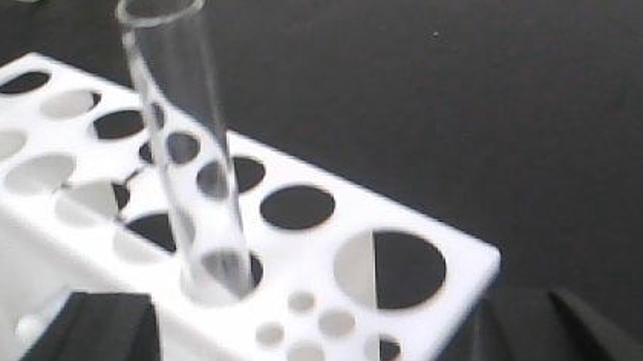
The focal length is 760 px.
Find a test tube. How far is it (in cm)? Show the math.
Position in the image: (163, 14)
Opposite edges: (152, 149), (226, 137)
Apparent size = sqrt((226 - 152)^2 + (149 - 137)^2) = 75 px
Physical size: about 1.7 cm
Distance = focal length * physical size / apparent size = 760 * 1.7 / 75 = 17.2 cm
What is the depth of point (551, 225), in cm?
35.3
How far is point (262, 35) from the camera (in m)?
0.534
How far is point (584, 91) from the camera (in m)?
0.445
